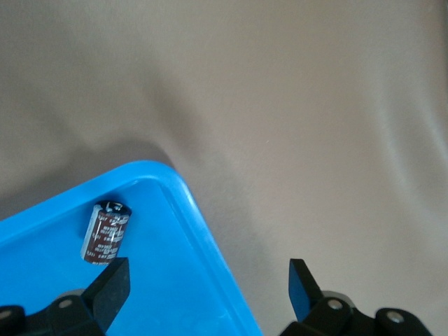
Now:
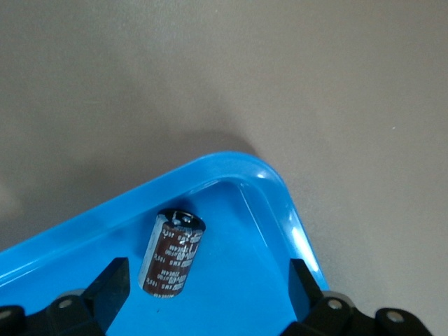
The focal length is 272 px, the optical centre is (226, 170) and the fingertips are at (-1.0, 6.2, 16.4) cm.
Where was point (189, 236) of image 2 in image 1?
[118, 219]
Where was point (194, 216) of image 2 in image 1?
[123, 205]
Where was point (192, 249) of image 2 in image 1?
[121, 228]
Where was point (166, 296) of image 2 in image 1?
[102, 263]
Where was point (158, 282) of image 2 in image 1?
[96, 253]
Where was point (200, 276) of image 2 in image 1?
[129, 248]
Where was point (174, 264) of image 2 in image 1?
[107, 239]
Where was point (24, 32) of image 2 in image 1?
out of view
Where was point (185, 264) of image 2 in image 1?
[116, 240]
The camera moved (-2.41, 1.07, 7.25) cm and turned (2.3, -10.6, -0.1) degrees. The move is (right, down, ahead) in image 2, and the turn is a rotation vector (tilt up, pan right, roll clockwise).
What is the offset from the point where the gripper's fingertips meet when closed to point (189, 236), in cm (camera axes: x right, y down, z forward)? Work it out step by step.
In image 1: (118, 219)
Lens distortion: small
Corrected for the turn = (118, 219) rotated by (-2.3, 10.6, 0.1) degrees = (172, 227)
Disparity in x = 172 − 189 = -17 px
Pixels from centre = 172 − 226 = -54 px
Depth = (focal length × move right − pixels from centre × move ahead) ÷ disparity = (272 × (-2.41) − (-54) × 7.25) ÷ (-17) = (-655.52 − (-391.5)) ÷ (-17) = -264.02 ÷ (-17) = 15.5 cm
Right of the camera = (x − centre x) × depth ÷ focal length = (189 − 226) × 15.5 ÷ 272 = -2.1 cm
Down from the camera = (y − centre y) × depth ÷ focal length = (236 − 170) × 15.5 ÷ 272 = 3.8 cm
From the fingertips = (right, down, depth) − fingertips = (-2.1, 3.8, 15.5) − (-1.0, 6.2, 16.4) = (-1.1, -2.4, -0.9) cm
Between the fingers? no
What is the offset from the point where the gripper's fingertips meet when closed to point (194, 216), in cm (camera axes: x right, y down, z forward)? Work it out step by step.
In image 1: (123, 205)
Lens distortion: small
Corrected for the turn = (123, 205) rotated by (-2.3, 10.6, 0.1) degrees = (177, 214)
Disparity in x = 177 − 194 = -17 px
Pixels from centre = 177 − 226 = -49 px
Depth = (focal length × move right − pixels from centre × move ahead) ÷ disparity = (272 × (-2.41) − (-49) × 7.25) ÷ (-17) = (-655.52 − (-355.25)) ÷ (-17) = -300.27 ÷ (-17) = 17.7 cm
Right of the camera = (x − centre x) × depth ÷ focal length = (194 − 226) × 17.7 ÷ 272 = -2.1 cm
Down from the camera = (y − centre y) × depth ÷ focal length = (216 − 170) × 17.7 ÷ 272 = 3.0 cm
From the fingertips = (right, down, depth) − fingertips = (-2.1, 3.0, 17.7) − (-1.0, 6.2, 16.4) = (-1.1, -3.2, 1.3) cm
Between the fingers? no
